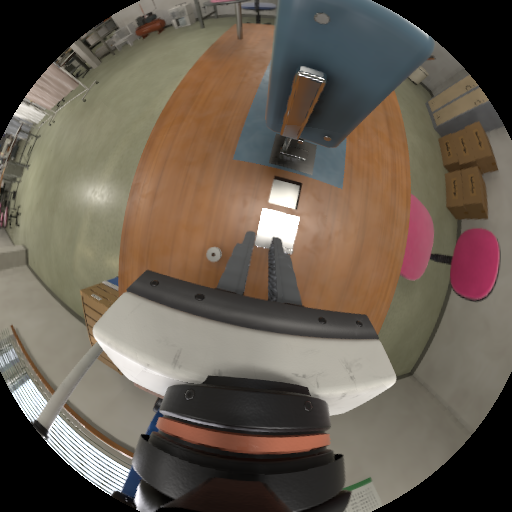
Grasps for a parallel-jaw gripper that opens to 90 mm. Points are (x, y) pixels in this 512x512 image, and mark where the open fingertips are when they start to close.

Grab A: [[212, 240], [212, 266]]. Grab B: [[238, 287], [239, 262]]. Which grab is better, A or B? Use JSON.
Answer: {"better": "A", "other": "misses"}

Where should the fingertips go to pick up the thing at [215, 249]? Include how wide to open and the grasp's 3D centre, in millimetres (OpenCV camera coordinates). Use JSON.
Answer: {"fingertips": [[201, 252], [228, 254]], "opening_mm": 41, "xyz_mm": [-61, -3, 242]}

